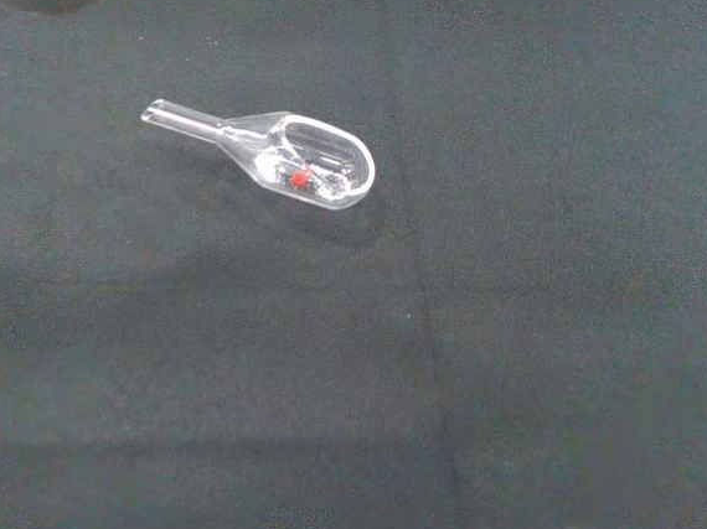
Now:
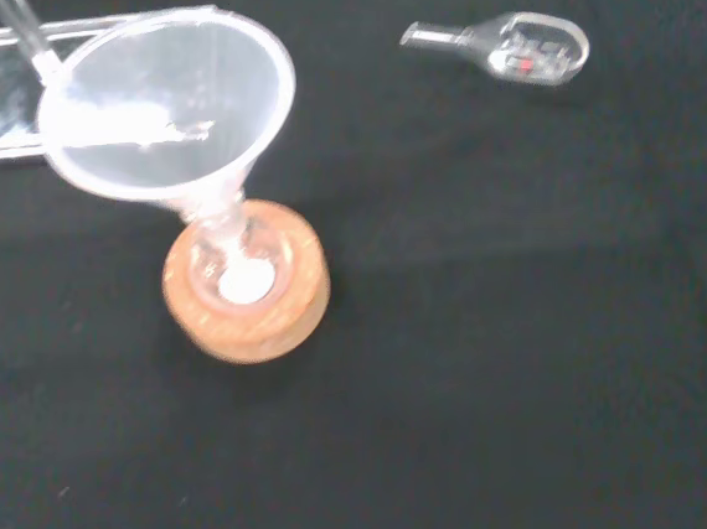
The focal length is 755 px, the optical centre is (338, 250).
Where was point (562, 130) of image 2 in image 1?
[329, 272]
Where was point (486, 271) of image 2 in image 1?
[189, 468]
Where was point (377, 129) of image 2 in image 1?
[81, 232]
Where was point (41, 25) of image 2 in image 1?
out of view
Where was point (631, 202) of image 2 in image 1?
[399, 384]
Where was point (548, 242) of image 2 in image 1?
[284, 430]
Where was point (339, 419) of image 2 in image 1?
out of view
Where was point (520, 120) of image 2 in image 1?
[278, 250]
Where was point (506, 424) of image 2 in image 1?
out of view
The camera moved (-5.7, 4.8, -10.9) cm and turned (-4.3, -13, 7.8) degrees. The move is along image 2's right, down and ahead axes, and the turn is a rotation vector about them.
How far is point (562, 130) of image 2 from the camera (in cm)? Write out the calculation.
In image 1: (329, 272)
Lens distortion: small
Without the rotation = (329, 272) rotated by (4.3, 13, -7.8) degrees = (502, 204)
Shift in y = 204 - 130 = 74 px
Pixels from centre = 204 - 250 = -46 px
Depth = (focal length · move down - pixels from centre · move ahead) / shift = (755 · 4.8 - (-46) · (-10.9)) / 74 = (3624 - 501.4) / 74 = 3122.6 / 74 = 42.2 cm
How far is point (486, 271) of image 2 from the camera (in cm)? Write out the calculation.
In image 1: (189, 468)
Lens distortion: small
Without the rotation = (189, 468) rotated by (4.3, 13, -7.8) degrees = (389, 411)
Shift in y = 411 - 271 = 140 px
Pixels from centre = 411 - 250 = 161 px
Depth = (focal length · move down - pixels from centre · move ahead) / shift = (755 · 4.8 - 161 · (-10.9)) / 140 = (3624 - (-1754.9)) / 140 = 5378.9 / 140 = 38.4 cm
